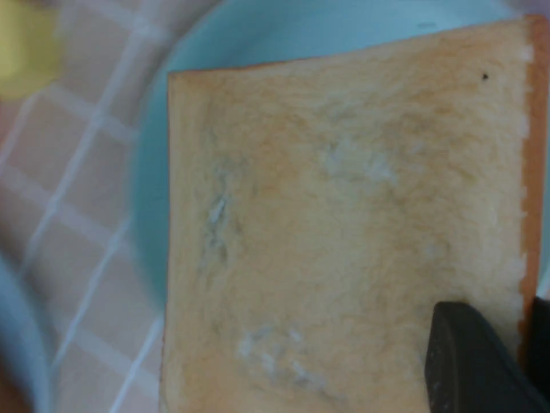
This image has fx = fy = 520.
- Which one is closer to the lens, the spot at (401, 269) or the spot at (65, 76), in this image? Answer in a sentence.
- Out of the spot at (401, 269) and the spot at (65, 76), closest to the camera is the spot at (401, 269).
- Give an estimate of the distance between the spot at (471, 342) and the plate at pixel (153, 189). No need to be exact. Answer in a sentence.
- The segment joining the spot at (471, 342) and the plate at pixel (153, 189) has a length of 197 mm.
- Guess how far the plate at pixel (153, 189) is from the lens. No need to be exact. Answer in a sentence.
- The plate at pixel (153, 189) is at a depth of 263 mm.
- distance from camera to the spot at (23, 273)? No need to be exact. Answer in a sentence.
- The range from the camera to the spot at (23, 273) is 282 mm.
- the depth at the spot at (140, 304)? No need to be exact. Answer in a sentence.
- From the lens, the spot at (140, 304) is about 266 mm away.
